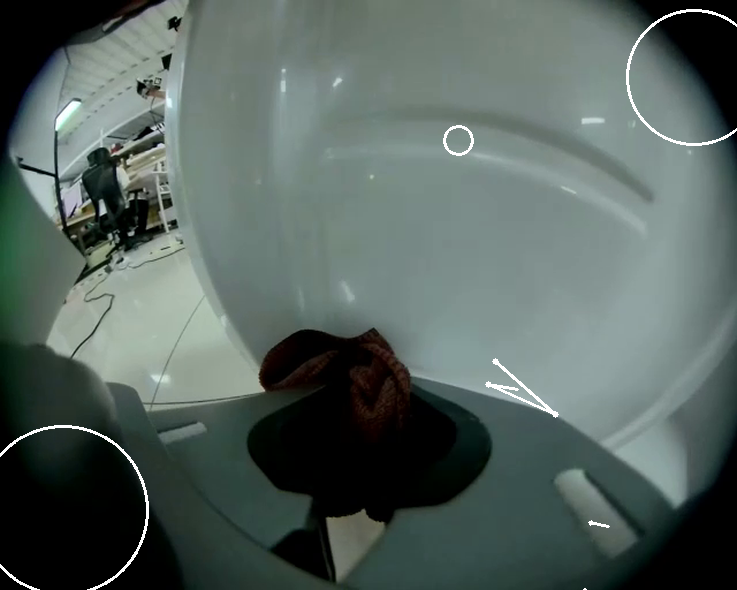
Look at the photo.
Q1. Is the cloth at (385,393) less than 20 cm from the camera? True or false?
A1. true

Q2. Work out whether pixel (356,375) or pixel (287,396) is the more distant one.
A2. pixel (356,375)

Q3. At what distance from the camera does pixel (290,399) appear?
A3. 6.7 cm

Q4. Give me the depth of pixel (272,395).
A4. 6.9 cm

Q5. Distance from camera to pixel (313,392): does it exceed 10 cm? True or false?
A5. false

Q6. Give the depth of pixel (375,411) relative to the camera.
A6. 7.8 cm

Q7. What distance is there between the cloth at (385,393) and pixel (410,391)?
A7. 1.3 cm

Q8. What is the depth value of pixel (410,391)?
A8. 7.8 cm

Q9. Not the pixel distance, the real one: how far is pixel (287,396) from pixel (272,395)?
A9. 0.8 cm

